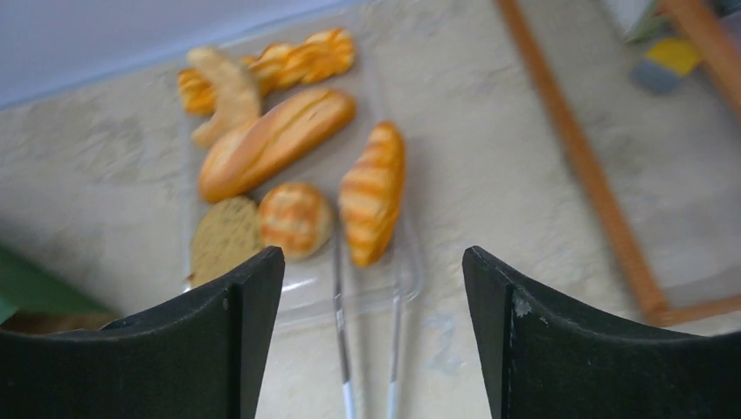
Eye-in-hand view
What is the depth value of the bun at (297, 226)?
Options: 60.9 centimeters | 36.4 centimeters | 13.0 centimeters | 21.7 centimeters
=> 36.4 centimeters
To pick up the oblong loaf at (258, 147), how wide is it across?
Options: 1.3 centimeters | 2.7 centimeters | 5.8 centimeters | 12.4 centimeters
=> 5.8 centimeters
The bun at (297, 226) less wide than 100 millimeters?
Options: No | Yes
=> Yes
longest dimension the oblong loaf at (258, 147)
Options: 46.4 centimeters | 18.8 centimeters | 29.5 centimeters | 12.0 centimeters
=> 18.8 centimeters
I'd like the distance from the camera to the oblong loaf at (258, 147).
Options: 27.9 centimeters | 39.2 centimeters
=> 39.2 centimeters
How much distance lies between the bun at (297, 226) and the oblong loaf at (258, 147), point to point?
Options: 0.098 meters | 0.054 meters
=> 0.098 meters
